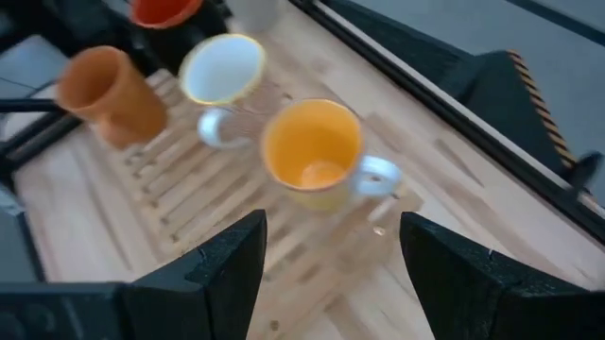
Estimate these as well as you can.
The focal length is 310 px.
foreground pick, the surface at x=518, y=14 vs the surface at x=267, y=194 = surface at x=267, y=194
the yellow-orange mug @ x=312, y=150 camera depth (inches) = 12
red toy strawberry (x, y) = No red toy strawberry in view.
